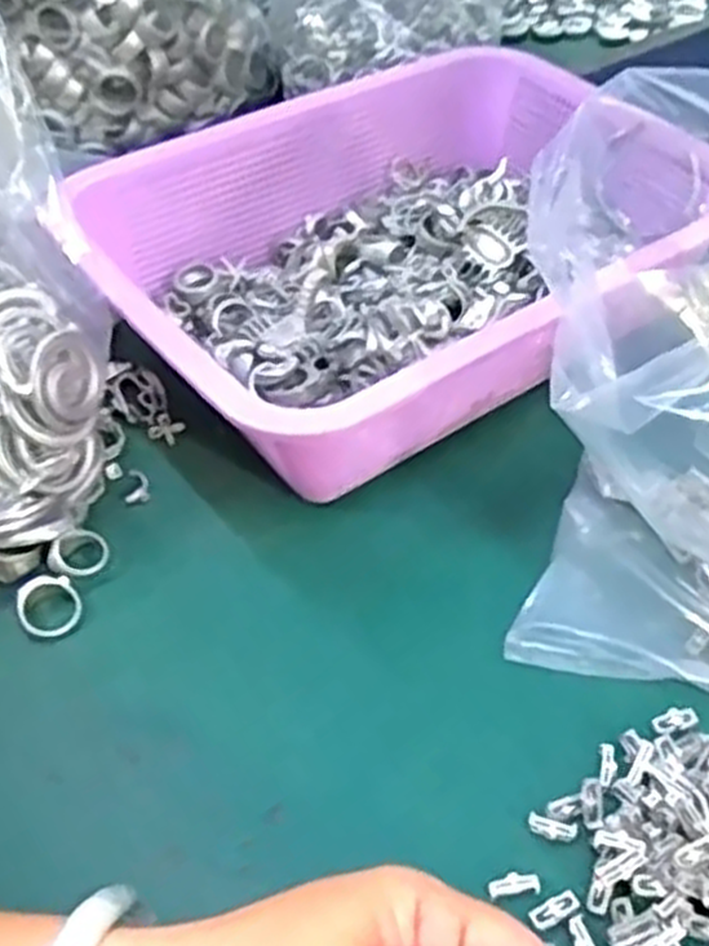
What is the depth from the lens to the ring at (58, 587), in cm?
38.8
